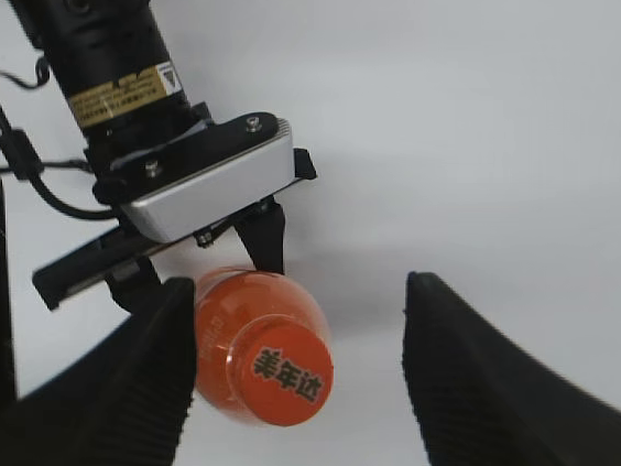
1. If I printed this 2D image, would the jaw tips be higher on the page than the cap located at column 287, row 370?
Yes.
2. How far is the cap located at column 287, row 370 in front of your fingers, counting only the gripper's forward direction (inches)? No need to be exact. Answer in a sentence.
Moving straight along its axis, the tool tip reaches the level of the cap located at column 287, row 370 after 1 in.
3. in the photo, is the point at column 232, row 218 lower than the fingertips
No.
